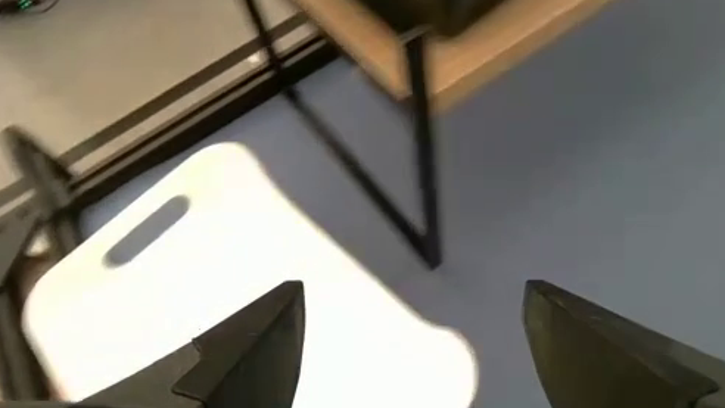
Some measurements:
Input: Check whether the point at x=637, y=252 lies at a greater depth than the point at x=276, y=96. Format: JSON
Output: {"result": false}
Input: Give the depth of the white rectangular plastic basket at x=189, y=320 relative to the camera. (Unit: mm) Format: JSON
Output: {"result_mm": 241}
Input: camera to the point at x=58, y=137 distance pls
(Unit: mm) Format: JSON
Output: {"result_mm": 1703}
Input: Estimate the camera's range to the point at x=582, y=204. (Unit: mm) Format: JSON
Output: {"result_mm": 306}
Input: Depth of the point at x=347, y=259 from the viewer, in mm? Format: JSON
Output: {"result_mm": 241}
Input: Let me check the distance from the white rectangular plastic basket at x=189, y=320 to the point at x=482, y=349. (Unit: mm) Format: JSON
Output: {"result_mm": 161}
Input: Tell me if the point at x=482, y=349 is beyond 160 millimeters from the camera. Format: JSON
Output: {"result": true}
Input: How far would I have to move to get from the point at x=637, y=252 to the point at x=504, y=255 in a straight line, in mm? Format: JSON
Output: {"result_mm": 78}
